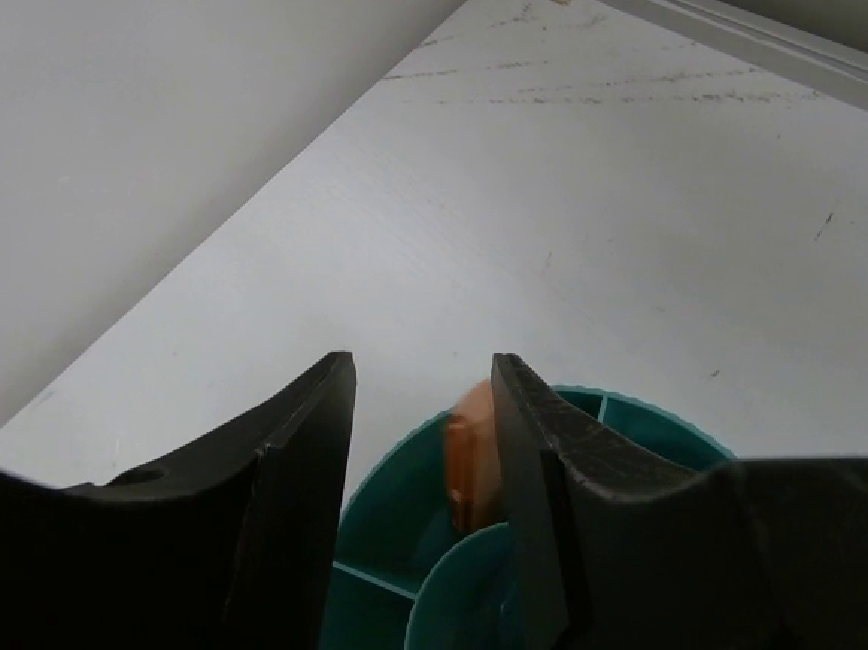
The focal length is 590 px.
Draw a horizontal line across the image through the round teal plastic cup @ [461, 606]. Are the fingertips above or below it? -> above
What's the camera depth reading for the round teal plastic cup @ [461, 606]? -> 164 mm
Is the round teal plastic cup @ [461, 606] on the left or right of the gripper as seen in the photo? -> right
